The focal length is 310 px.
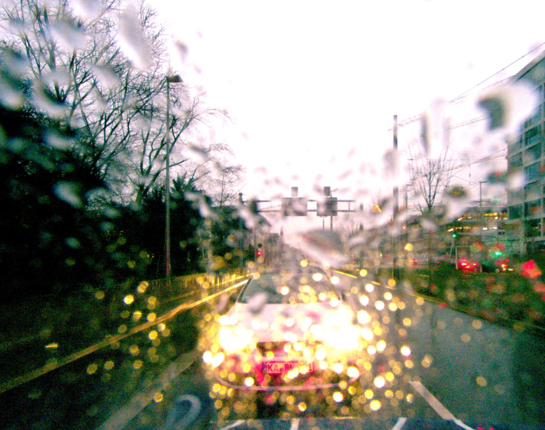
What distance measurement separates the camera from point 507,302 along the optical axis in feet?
30.7

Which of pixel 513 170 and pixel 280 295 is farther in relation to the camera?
pixel 513 170

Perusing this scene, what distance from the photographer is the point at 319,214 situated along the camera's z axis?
29089 mm

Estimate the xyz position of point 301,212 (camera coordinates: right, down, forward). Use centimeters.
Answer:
(281, -11, 2927)

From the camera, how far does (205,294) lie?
555 inches

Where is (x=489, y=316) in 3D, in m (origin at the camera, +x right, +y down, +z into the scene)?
(5.21, 2.41, 6.83)

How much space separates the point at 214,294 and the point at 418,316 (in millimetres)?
9419

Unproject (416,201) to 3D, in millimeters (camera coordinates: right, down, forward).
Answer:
(6390, -555, 13558)

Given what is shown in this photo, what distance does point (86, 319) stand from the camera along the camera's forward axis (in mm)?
6907

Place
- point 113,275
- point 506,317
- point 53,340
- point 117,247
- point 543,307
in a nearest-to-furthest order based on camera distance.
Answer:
point 53,340 → point 506,317 → point 543,307 → point 113,275 → point 117,247

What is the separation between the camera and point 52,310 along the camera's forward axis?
19.8ft

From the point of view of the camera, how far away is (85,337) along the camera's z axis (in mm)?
6616

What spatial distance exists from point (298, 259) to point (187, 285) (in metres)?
8.55

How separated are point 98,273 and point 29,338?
425cm

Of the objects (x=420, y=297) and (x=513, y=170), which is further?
(x=513, y=170)

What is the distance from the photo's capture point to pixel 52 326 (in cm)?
597

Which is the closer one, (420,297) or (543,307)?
(543,307)

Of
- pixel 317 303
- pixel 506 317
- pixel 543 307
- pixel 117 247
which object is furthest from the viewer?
pixel 117 247

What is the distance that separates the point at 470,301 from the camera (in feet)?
30.7

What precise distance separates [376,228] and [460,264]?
1510 cm

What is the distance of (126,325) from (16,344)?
2.75 meters

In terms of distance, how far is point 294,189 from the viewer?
2956 cm

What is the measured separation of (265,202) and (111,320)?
22.2 meters
